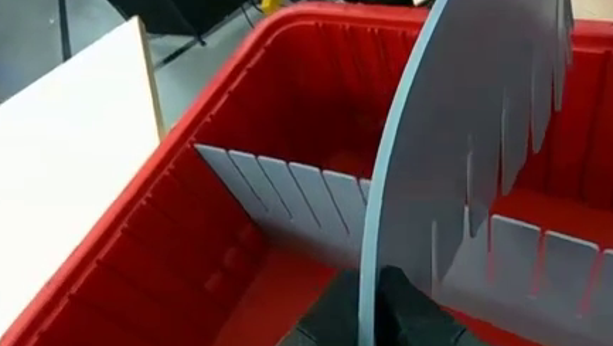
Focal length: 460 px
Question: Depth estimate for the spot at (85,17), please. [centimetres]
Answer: Approx. 343.2 cm

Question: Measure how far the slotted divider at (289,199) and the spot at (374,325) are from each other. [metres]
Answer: Approx. 0.327 m

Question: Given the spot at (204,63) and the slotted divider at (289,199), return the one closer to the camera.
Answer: The slotted divider at (289,199)

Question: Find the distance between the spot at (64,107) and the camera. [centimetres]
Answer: Approx. 93.8 cm

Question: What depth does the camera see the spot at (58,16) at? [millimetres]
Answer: Approx. 3642 mm

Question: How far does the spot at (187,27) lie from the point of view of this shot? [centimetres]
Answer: Approx. 255.3 cm

